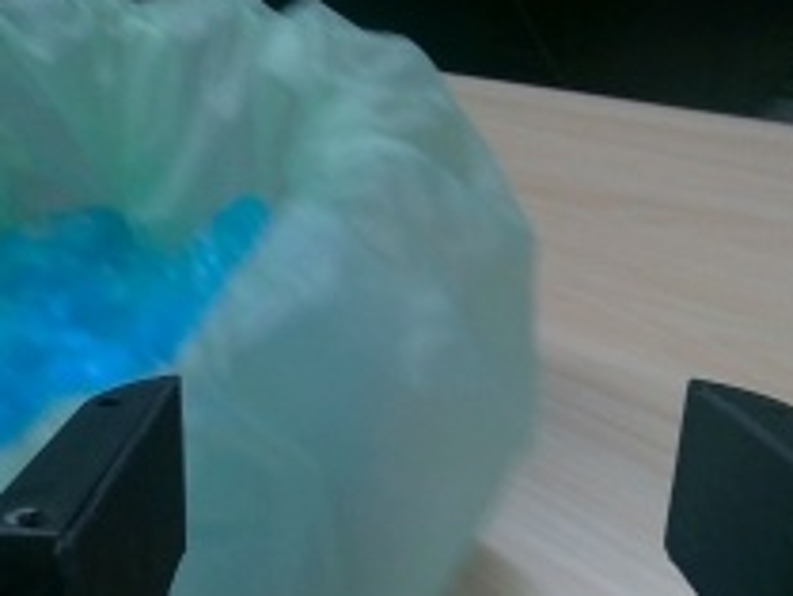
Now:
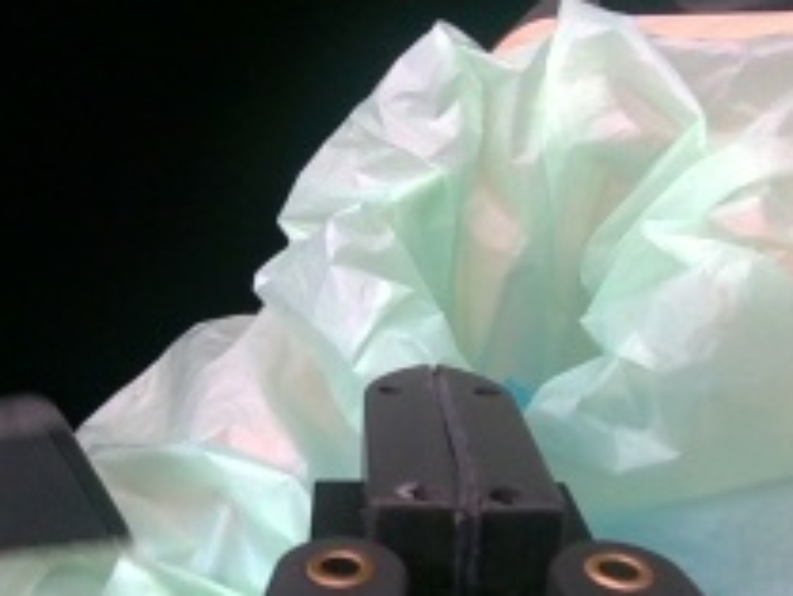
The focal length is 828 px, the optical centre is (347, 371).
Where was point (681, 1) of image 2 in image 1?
hidden
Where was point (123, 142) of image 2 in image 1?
out of view
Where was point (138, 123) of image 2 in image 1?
out of view
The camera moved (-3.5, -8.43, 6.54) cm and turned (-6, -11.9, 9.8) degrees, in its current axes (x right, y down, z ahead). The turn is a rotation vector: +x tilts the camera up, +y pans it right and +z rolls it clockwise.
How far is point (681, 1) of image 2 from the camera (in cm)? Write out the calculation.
Match in image 1: hidden, so can't triangulate
Estimated depth ≈ 146.9 cm
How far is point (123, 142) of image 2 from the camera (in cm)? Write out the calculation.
Match in image 1: out of view, so can't triangulate
Estimated depth ≈ 102.0 cm
